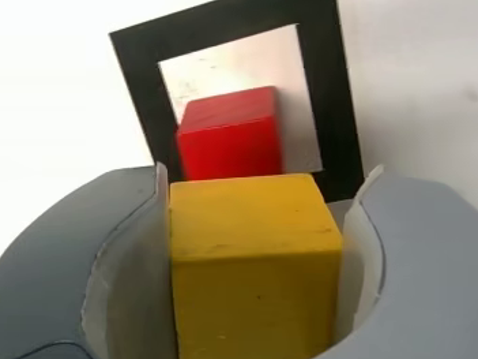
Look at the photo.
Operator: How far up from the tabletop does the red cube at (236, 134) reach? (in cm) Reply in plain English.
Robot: It stands 4.2 cm high.
